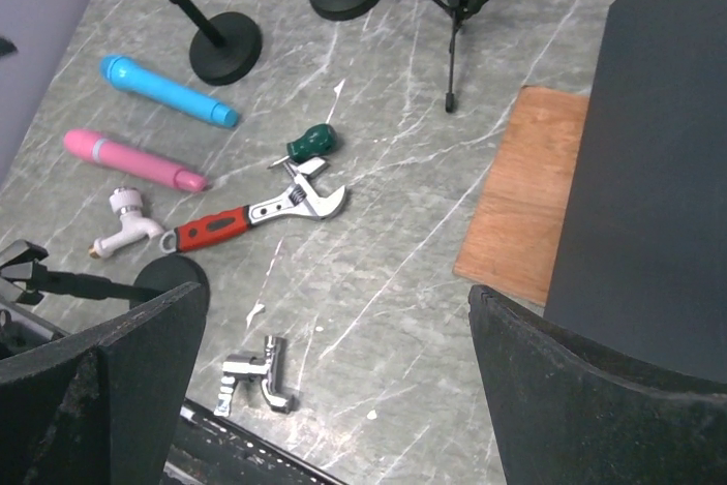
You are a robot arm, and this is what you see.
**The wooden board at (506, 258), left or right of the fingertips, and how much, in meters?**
0.160 meters to the right

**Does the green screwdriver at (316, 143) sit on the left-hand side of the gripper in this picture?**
yes

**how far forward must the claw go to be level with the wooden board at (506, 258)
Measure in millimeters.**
190 millimeters

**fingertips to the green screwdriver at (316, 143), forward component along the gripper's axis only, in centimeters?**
33.8 centimeters

